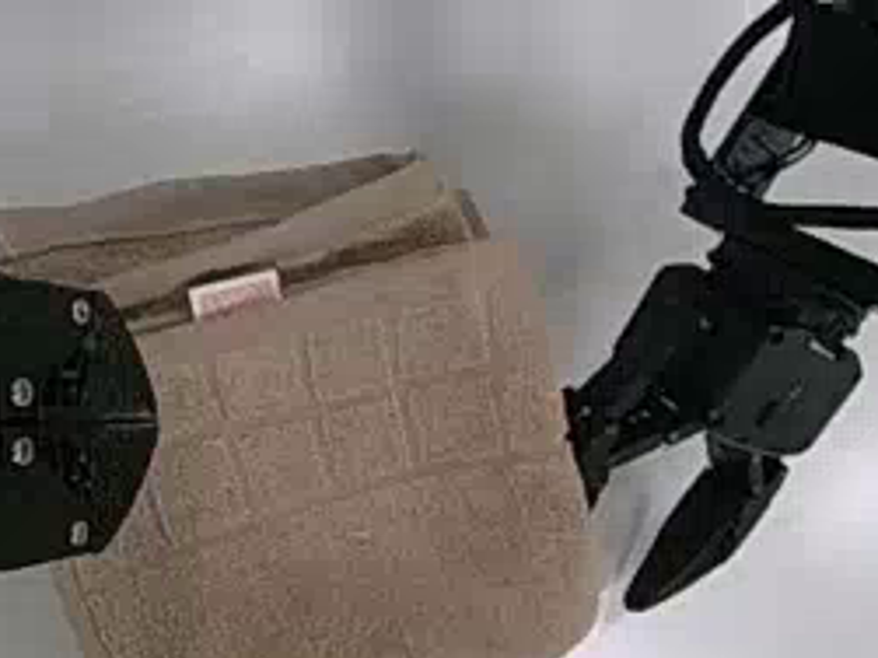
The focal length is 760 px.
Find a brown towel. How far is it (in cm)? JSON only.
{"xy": [344, 582], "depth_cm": 25.9}
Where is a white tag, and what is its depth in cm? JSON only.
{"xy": [246, 288], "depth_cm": 23.6}
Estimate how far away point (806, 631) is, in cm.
46.8
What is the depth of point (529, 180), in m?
0.34
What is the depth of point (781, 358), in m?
0.26
